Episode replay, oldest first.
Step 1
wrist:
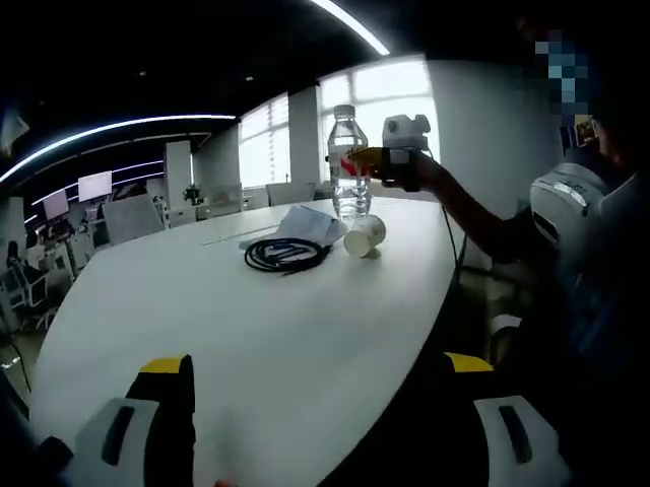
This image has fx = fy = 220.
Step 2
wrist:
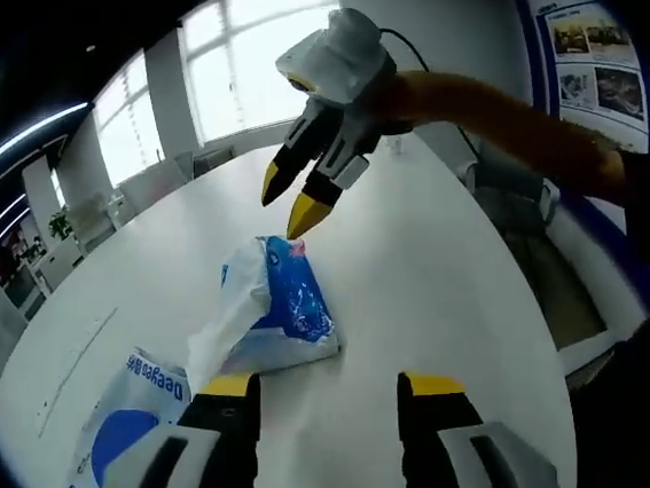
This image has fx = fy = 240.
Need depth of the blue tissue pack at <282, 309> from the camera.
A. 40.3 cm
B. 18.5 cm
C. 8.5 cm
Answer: B.
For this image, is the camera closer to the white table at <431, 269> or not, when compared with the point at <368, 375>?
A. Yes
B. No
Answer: B.
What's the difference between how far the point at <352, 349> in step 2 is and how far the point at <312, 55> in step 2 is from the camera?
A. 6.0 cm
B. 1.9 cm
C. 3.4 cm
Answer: A.
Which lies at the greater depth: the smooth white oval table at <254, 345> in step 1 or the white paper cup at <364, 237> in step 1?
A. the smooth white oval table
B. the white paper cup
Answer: B.
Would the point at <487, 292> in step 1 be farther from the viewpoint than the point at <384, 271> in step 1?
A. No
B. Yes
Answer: B.
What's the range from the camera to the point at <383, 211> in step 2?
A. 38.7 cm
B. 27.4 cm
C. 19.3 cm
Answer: A.
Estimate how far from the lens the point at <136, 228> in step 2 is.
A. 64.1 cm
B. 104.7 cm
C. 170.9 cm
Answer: A.
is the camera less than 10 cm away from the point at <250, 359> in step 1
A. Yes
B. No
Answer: B.
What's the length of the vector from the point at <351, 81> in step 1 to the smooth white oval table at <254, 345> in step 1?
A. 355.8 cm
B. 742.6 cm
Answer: A.
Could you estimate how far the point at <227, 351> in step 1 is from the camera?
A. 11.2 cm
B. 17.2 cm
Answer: B.
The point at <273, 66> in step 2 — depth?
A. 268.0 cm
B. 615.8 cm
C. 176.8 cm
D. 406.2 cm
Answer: C.
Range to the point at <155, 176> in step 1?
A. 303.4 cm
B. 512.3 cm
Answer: B.
